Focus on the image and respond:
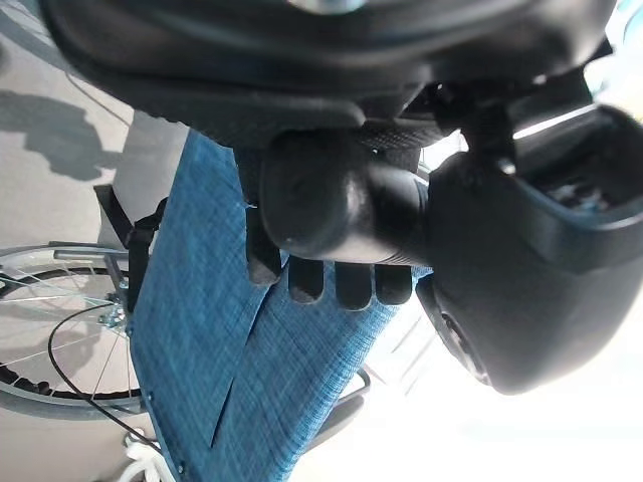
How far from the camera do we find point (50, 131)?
1.926ft

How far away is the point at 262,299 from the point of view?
25.7 centimetres

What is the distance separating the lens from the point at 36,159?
0.592 m

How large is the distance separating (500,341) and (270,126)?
0.217ft

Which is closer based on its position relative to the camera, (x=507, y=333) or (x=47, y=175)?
(x=507, y=333)

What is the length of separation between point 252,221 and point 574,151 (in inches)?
4.22

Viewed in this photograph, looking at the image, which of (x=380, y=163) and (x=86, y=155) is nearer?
(x=380, y=163)

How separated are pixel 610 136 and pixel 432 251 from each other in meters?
0.038

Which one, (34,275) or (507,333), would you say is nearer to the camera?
(507,333)

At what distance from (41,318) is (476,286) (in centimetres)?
98.4

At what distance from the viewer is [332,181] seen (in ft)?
0.209

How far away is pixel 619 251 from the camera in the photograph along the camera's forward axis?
0.046 metres

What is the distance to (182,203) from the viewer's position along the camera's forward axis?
330mm

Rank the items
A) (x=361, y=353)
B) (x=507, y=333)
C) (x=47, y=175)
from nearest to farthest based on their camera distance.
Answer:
(x=507, y=333) → (x=361, y=353) → (x=47, y=175)

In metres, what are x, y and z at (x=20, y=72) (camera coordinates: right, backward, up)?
(-0.564, -0.521, 0.316)

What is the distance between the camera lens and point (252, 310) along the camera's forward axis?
10.33 inches

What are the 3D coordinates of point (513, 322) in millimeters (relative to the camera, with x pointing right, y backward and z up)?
(35, -61, -14)

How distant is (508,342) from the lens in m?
0.063

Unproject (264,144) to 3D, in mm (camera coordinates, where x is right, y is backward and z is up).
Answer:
(-18, -74, 26)

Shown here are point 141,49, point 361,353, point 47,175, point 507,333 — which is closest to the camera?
point 141,49

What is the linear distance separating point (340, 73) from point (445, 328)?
0.066 m

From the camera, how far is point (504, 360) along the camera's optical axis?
66 millimetres
